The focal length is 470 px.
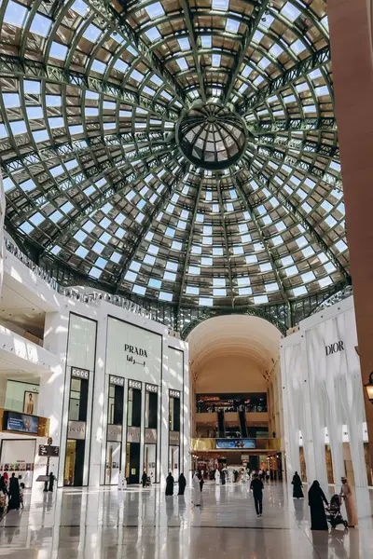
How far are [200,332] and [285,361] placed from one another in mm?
13004

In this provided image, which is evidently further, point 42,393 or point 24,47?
point 42,393

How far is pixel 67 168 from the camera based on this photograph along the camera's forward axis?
128 ft

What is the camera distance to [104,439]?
41.8 meters

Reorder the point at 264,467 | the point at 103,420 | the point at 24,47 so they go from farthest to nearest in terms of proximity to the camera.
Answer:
the point at 264,467 > the point at 103,420 > the point at 24,47

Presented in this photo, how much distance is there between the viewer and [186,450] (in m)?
50.5

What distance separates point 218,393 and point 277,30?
60832 mm

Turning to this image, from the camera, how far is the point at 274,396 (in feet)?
225

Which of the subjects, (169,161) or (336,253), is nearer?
(169,161)

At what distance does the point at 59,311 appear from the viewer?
134ft

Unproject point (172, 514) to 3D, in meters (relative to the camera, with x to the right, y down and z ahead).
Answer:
(-0.52, 8.54, 17.22)

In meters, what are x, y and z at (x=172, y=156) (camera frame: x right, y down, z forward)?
(-1.14, -10.44, 40.12)

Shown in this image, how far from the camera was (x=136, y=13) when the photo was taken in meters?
28.1

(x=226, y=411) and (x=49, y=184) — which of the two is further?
(x=226, y=411)

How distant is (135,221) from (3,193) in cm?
2266

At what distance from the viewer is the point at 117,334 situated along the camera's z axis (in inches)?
1812

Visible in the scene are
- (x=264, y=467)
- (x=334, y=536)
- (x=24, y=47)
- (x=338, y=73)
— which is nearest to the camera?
(x=338, y=73)

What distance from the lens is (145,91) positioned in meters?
34.2

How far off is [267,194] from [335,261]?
10.3 m

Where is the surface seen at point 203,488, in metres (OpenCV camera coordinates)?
(1.37, 16.63, 37.72)

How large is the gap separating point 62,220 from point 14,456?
2073 centimetres

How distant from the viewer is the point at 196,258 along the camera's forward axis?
53.5 meters

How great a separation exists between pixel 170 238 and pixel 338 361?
2090 cm
